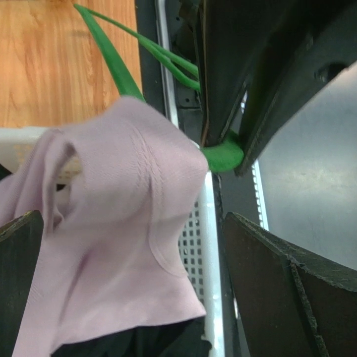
Input: the depth at the spot at pixel column 8, row 83? Measure in m.
Output: 0.420 m
Input: Say the depth of the spot at pixel column 125, row 205. Measure in m.
Output: 0.121 m
Input: The spot at pixel column 8, row 107 — depth? Measure in m.
Output: 0.412 m
Input: depth from camera for the spot at pixel column 173, row 98
Measure in m.
Output: 0.492 m
Input: How far from the camera would you say the spot at pixel column 257, row 189 is? Measure in m.
Output: 0.494 m
Input: How far away from the viewer does the spot at pixel column 176, row 49 sit? Measure in m.
Output: 0.501 m
